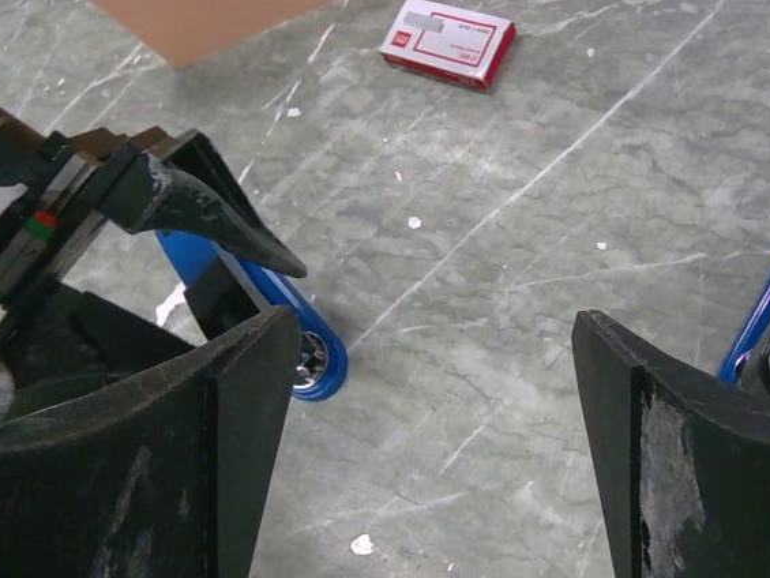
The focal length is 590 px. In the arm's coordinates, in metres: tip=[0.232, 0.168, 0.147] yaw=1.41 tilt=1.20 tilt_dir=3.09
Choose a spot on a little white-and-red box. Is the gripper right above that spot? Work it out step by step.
Little white-and-red box: pixel (449, 42)
Where the gripper would land: (527, 378)
Gap right in the image ≈ -0.036 m
Gap up in the image ≈ 0.184 m
Image right, in the arm's axes = (cos(yaw), sin(yaw)) = (cos(1.41), sin(1.41)) = (0.160, 0.987)
Image up, in the arm's axes = (-sin(yaw), cos(yaw)) = (-0.987, 0.160)
Move = gap right × image right + gap up × image up = -0.036 × (0.160, 0.987) + 0.184 × (-0.987, 0.160) = (-0.187, -0.006) m
New position = tip + move = (0.232, 0.168) + (-0.187, -0.006) = (0.045, 0.162) m
Distance to move = √((-0.187)² + (-0.006)²) = 0.187 m
Lined up (within 0.02 m)? 0.187 ≥ 0.02, so no
